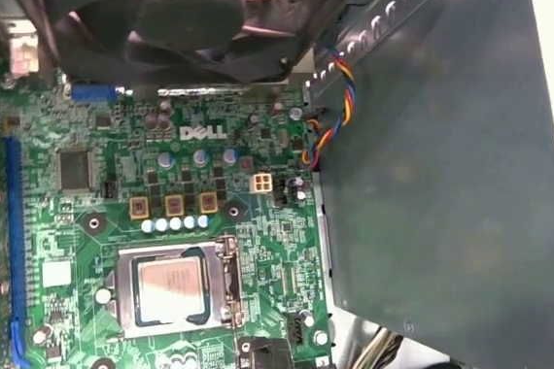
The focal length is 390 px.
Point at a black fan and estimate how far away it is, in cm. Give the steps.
Location: (121, 16)
Endpoints: (30, 17), (333, 17)
Apparent size = 333 − 30 = 303 px
Real size ≈ 9.2 cm
Depth = focal length × real size ÷ apparent size = 390 × 9.2 ÷ 303 = 11.8 cm
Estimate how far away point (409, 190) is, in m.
0.156
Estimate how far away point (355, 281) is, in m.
0.208
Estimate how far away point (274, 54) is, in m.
0.160
